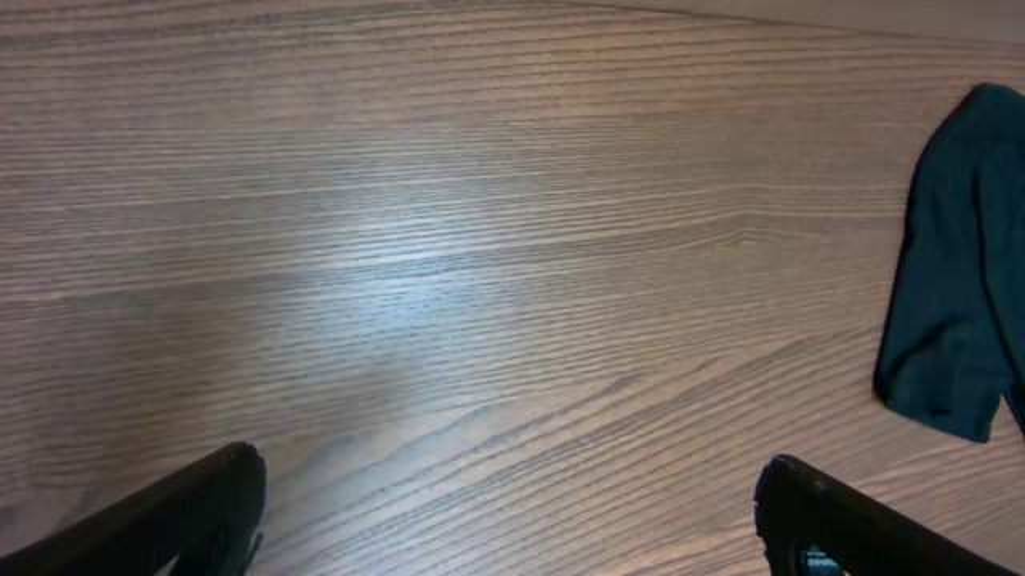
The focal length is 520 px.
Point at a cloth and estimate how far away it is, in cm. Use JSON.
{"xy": [952, 351], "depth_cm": 45.7}
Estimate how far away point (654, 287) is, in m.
0.362
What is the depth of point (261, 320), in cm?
27.3
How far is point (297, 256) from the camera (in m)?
0.281
